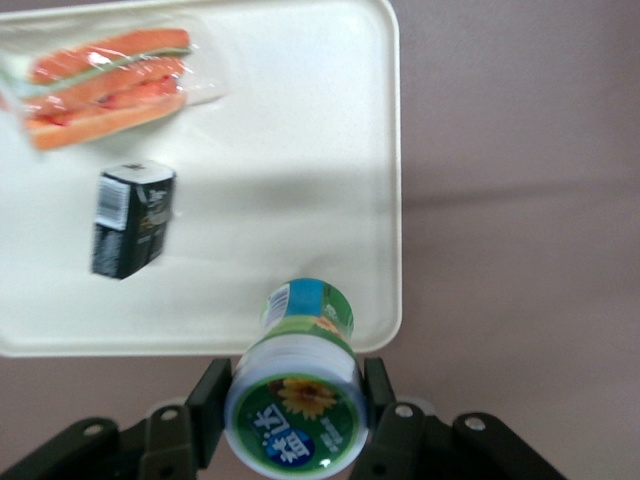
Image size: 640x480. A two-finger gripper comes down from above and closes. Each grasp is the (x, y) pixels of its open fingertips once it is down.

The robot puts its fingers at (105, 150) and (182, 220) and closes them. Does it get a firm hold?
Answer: No

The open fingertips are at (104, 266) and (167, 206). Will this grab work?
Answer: No

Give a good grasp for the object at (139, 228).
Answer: [[93, 200], [180, 235]]

